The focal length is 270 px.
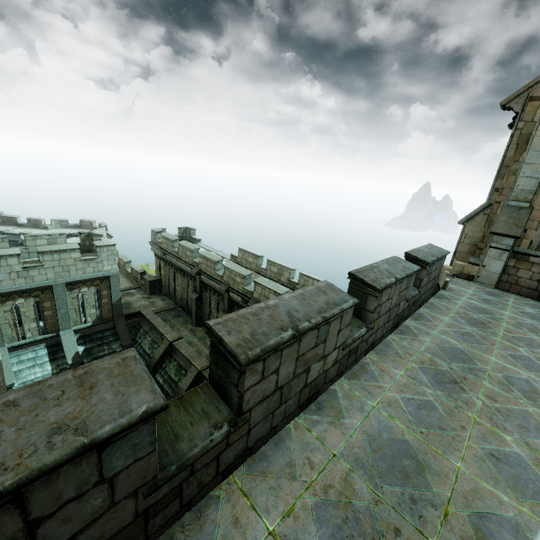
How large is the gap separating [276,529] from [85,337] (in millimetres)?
20747

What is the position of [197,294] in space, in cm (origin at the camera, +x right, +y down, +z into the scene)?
(-548, 189, 2052)

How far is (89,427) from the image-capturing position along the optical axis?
177 cm

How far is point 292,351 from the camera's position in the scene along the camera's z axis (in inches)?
129

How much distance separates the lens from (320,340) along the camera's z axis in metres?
3.74

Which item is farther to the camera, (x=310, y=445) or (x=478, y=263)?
(x=478, y=263)

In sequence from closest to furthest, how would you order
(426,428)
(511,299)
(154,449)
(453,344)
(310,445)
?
(154,449)
(310,445)
(426,428)
(453,344)
(511,299)

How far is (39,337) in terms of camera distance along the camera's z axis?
1697 centimetres

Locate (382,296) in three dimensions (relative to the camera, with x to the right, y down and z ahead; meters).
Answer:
(2.17, 0.51, 5.20)

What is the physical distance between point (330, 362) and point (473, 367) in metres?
3.65

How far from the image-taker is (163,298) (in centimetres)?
2494

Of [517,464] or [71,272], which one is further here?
[71,272]

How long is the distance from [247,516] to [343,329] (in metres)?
2.60

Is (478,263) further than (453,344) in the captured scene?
Yes

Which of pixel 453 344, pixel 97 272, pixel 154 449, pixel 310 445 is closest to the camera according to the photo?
pixel 154 449

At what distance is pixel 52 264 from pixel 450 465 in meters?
20.2

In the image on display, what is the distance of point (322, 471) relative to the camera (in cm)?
330

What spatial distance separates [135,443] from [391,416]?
149 inches

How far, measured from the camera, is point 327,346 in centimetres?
402

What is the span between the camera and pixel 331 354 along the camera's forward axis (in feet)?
13.9

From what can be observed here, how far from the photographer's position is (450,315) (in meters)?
8.02

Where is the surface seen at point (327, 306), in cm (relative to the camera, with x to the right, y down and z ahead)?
(82, 52, 384)

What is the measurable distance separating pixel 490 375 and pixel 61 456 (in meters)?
6.98
